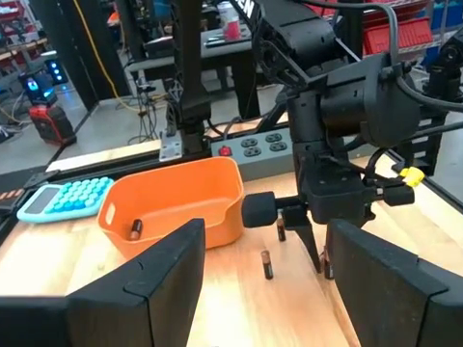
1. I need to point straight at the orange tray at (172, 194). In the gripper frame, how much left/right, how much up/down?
136 mm to the left and 156 mm down
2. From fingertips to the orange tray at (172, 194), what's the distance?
Around 448 mm
